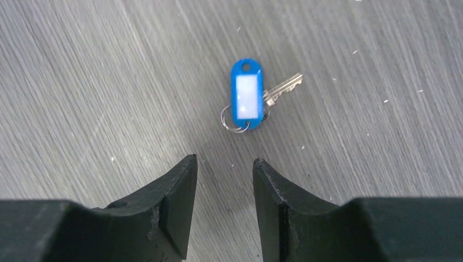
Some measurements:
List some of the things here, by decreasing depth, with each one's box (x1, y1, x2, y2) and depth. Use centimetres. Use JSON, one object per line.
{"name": "silver metal key", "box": [263, 73, 303, 108], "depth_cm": 16.8}
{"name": "blue key tag", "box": [230, 58, 264, 130], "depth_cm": 15.7}

